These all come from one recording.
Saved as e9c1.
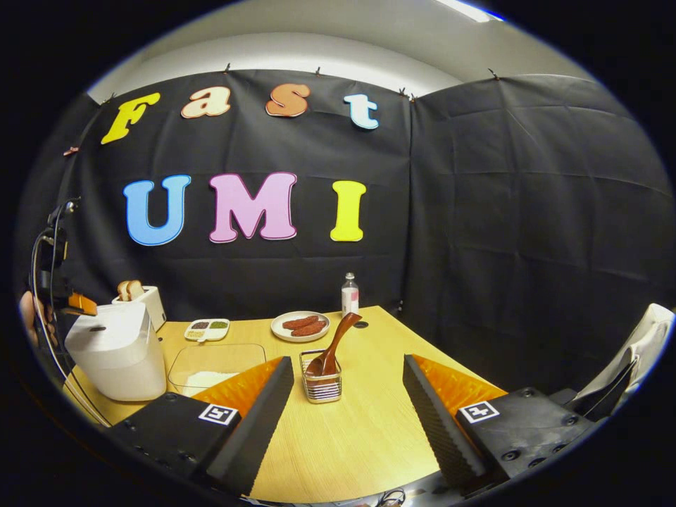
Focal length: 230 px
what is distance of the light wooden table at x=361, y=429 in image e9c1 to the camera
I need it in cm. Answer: Around 28.4 centimeters.
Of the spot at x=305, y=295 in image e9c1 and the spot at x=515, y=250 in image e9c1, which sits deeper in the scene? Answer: The spot at x=305, y=295 in image e9c1.
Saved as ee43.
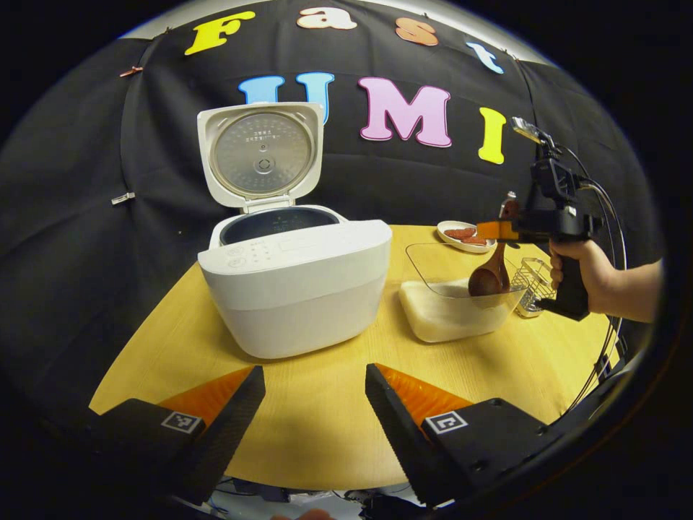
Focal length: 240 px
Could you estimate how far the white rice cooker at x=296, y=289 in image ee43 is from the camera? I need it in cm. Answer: Around 22.2 centimeters.
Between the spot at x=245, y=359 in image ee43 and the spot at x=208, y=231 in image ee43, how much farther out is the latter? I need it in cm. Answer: Around 47.7 centimeters.
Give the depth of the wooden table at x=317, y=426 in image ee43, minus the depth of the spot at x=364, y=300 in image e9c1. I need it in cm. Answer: -89.6 centimeters.
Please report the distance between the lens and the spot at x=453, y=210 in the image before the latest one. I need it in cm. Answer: Around 95.8 centimeters.
